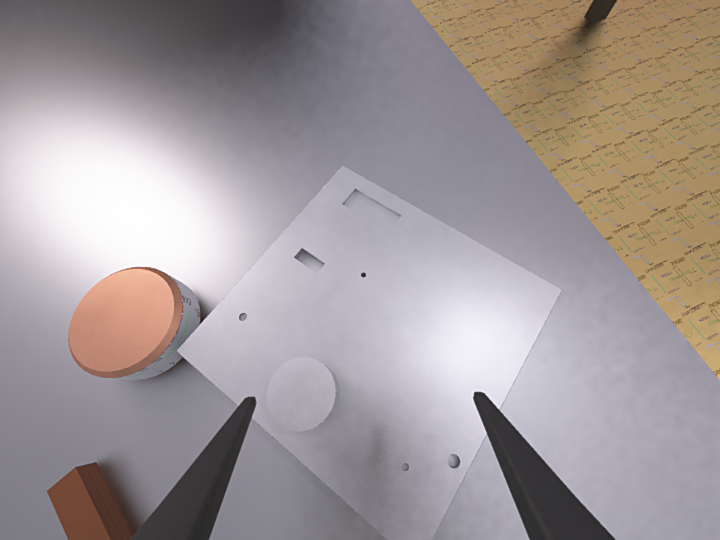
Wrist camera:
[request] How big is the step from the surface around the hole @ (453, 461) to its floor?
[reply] 0.006 metres
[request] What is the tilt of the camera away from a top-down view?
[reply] 22°
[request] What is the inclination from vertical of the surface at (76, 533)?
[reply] 90°
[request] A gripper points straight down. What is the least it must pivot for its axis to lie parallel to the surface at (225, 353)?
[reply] 90°
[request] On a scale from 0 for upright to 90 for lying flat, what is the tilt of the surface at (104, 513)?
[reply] 1°
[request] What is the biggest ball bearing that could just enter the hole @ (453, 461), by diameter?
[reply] 0.008 metres
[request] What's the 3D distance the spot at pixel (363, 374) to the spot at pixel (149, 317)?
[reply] 0.163 metres
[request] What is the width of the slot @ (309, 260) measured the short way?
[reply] 0.011 metres
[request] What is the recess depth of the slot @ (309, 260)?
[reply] 0.008 metres
